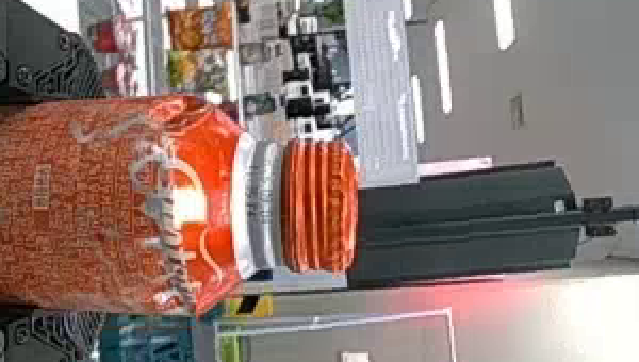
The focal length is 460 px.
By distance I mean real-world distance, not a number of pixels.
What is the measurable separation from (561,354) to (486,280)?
1.430ft

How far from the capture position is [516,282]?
2.157 meters

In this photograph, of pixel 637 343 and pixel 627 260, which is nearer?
pixel 637 343

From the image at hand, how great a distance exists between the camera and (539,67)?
3.694 meters

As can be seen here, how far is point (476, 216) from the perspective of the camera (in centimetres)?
144.1

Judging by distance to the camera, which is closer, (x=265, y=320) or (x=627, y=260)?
(x=265, y=320)

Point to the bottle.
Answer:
[45, 201]

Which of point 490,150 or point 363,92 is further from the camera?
point 490,150

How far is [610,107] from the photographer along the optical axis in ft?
9.526

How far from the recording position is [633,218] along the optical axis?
1.387 m

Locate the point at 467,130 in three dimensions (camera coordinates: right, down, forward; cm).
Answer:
(146.6, -49.4, 482.8)

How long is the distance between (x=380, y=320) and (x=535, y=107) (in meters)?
2.501

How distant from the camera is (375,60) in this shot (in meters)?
1.692

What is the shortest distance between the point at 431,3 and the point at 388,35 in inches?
175.61

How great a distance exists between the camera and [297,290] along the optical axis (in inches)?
87.71

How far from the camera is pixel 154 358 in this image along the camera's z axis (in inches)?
20.00

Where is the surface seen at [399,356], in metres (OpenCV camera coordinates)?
(0.368, 0.823, 2.157)

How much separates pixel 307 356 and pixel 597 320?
1292 millimetres
